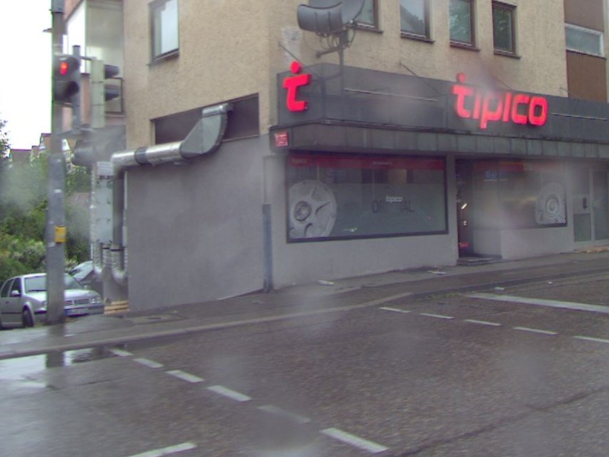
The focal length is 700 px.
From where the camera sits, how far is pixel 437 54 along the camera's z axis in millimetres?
14376

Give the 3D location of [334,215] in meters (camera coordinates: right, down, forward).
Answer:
(0.51, -0.23, 12.37)

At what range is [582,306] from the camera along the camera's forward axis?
31.4 ft

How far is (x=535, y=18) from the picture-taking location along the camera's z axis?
1675 cm

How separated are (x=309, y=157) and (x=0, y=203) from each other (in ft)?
86.8

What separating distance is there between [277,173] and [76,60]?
14.5 feet

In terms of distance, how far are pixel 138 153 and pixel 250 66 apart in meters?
3.70

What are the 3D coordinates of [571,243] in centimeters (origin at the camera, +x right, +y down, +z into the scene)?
(655, 30, 1808)

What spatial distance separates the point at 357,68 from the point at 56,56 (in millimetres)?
5127

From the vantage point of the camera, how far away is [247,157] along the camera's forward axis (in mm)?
11884

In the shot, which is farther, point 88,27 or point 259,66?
point 88,27

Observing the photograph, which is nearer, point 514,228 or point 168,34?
point 168,34

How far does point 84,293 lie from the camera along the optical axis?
15.4 meters

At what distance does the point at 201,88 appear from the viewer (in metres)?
12.9

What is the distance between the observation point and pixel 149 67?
14337 millimetres

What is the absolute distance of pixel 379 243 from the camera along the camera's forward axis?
43.6ft

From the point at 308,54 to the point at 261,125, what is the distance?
5.10 feet

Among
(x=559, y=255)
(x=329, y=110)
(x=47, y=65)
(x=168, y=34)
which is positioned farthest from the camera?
(x=559, y=255)

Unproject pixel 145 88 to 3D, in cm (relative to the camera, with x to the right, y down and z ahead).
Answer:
(-343, -290, 1456)

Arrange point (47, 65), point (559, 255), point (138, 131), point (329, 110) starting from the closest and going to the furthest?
point (47, 65)
point (329, 110)
point (138, 131)
point (559, 255)

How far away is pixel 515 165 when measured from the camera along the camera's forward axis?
1619 cm

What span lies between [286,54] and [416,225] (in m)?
4.38
